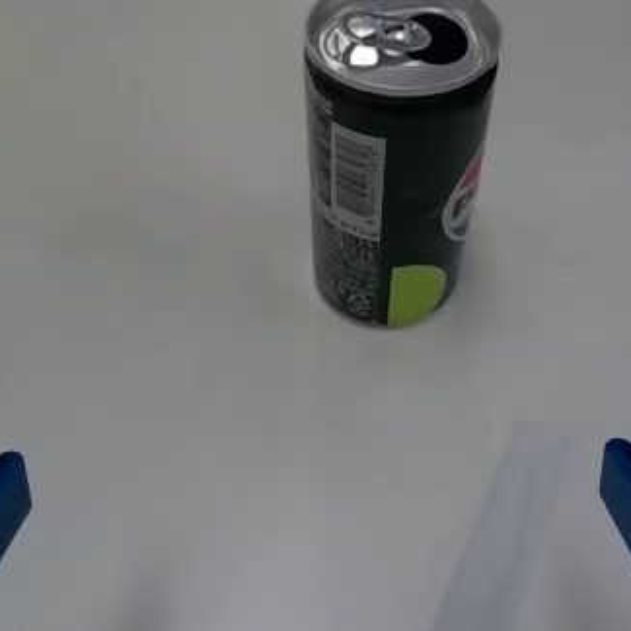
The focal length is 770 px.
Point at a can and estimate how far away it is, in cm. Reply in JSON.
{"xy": [398, 100], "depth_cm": 18.8}
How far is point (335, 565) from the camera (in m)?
0.211
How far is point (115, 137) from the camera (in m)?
0.327
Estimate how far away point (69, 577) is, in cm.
21.0
